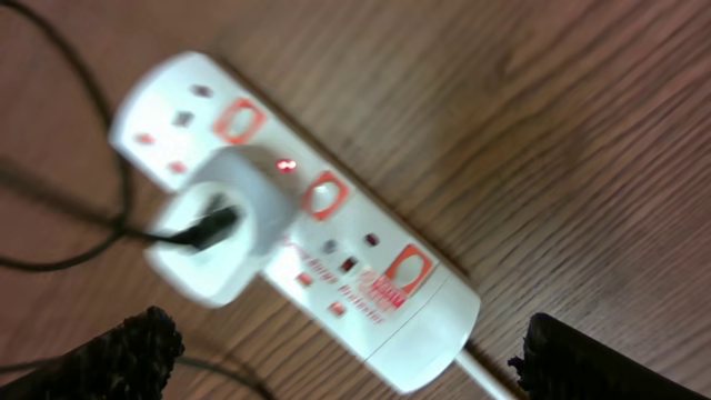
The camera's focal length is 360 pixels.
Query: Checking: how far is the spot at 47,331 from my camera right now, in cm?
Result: It's about 25.3 cm away.
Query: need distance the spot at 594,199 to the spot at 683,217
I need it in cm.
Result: ~4.1 cm
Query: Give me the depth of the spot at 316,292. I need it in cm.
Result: Roughly 18.5 cm from the viewpoint.
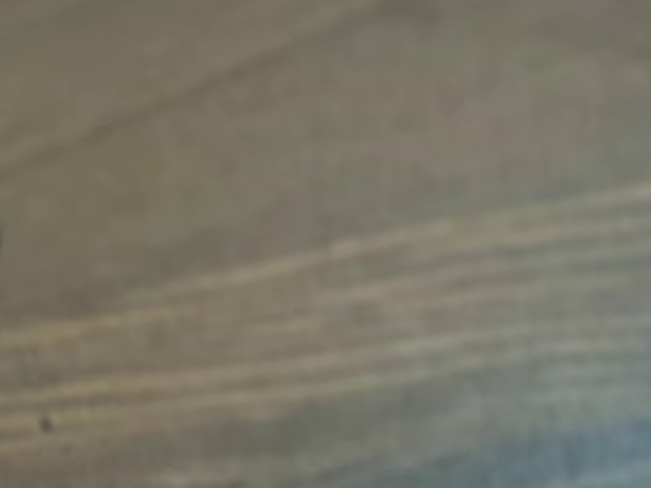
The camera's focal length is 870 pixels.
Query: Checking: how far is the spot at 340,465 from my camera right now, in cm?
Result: It's about 21.3 cm away.
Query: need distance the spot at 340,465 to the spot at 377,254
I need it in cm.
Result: ~6.6 cm
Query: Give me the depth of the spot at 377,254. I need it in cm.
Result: Roughly 25.3 cm from the viewpoint.
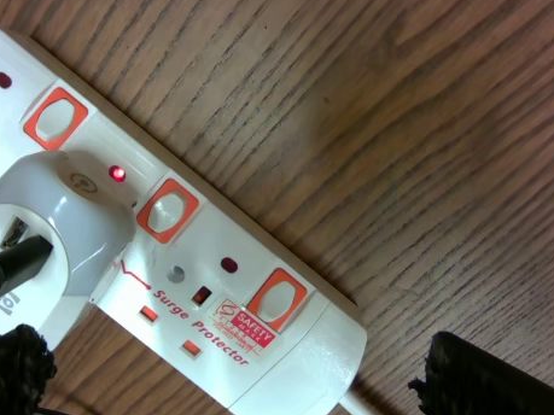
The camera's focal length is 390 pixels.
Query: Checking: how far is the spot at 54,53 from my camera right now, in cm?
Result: It's about 15.5 cm away.
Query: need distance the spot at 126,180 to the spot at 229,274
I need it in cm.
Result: ~5.3 cm
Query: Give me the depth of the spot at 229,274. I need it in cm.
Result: Roughly 15.0 cm from the viewpoint.
